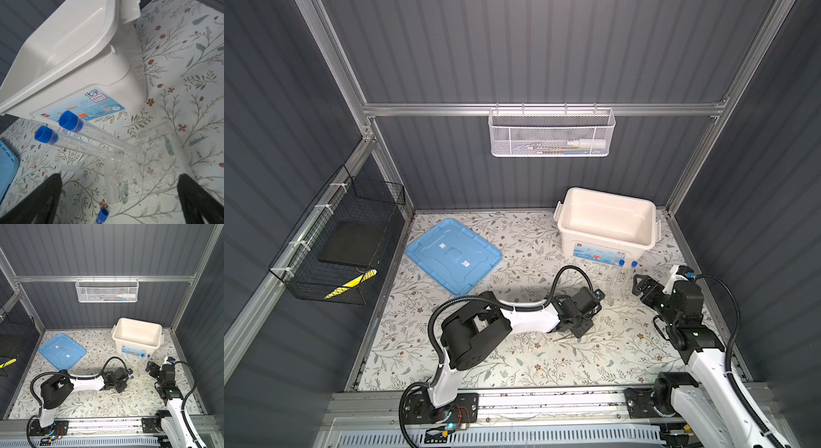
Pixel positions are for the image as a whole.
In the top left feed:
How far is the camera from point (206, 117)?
19.1 cm

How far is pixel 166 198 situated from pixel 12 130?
0.725m

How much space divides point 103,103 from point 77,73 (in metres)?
0.087

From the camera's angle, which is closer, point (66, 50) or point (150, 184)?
point (150, 184)

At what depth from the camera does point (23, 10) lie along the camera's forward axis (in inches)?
15.53

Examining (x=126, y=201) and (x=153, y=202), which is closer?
(x=153, y=202)

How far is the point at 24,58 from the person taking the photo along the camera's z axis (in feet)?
1.198

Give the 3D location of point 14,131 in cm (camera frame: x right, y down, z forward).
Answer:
(-45.2, 8.4, 62.1)

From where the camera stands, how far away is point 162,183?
0.195 meters

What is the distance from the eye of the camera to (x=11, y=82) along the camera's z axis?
326 mm

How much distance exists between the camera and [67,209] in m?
0.283

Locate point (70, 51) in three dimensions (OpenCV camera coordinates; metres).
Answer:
(-0.125, -0.172, 0.385)

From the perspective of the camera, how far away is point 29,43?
37.1 cm

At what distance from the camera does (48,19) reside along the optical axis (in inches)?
12.59

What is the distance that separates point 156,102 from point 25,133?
548 millimetres

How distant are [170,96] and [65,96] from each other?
0.648 feet

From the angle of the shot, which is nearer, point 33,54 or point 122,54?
point 122,54
